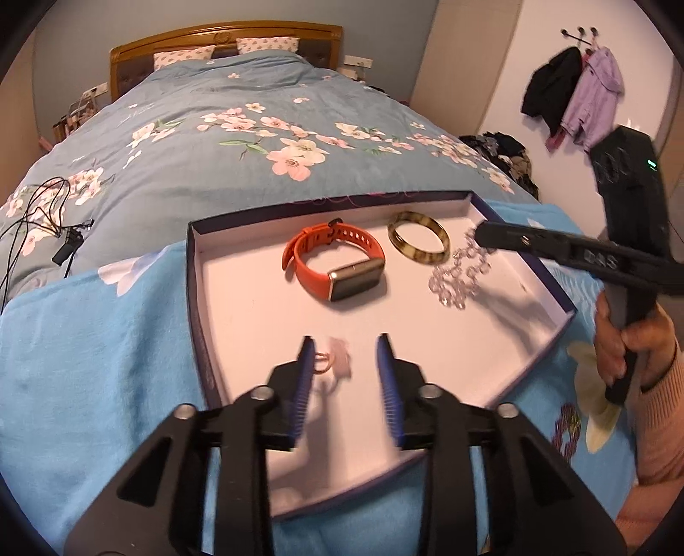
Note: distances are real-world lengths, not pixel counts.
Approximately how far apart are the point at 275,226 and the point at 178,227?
0.599ft

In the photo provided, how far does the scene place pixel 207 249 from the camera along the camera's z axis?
17.7cm

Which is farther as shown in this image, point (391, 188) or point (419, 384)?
point (391, 188)

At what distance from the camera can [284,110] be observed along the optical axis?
68.5 centimetres

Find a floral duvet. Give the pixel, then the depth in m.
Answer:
(240,128), 0.443 m

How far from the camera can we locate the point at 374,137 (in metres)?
0.685

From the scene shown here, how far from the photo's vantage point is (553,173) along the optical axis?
116.6 centimetres

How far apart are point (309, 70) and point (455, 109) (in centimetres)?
122.6

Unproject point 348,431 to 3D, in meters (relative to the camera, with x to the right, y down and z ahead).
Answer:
(0.002, 0.084, 0.125)

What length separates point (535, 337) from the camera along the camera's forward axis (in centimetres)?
19.1

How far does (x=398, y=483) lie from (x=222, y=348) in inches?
5.02

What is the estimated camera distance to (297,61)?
1.263 metres

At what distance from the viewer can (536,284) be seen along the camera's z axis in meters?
0.225

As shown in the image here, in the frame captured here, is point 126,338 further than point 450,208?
No

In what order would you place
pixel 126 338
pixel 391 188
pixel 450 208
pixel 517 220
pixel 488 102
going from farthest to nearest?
pixel 488 102
pixel 391 188
pixel 517 220
pixel 450 208
pixel 126 338

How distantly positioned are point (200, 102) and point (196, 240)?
701 millimetres

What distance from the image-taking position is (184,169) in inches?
12.83

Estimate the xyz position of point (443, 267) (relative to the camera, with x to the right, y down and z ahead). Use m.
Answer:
(0.086, -0.007, 0.221)
